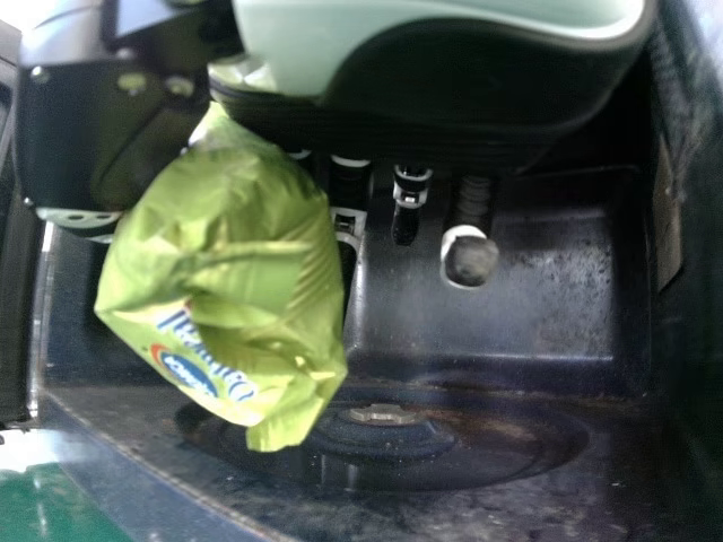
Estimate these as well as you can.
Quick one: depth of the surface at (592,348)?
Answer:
28.9 cm
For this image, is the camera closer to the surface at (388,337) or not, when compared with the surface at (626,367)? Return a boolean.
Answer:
false
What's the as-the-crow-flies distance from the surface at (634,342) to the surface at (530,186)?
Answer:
14.4 cm
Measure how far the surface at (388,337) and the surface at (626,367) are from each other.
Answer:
19.9 cm
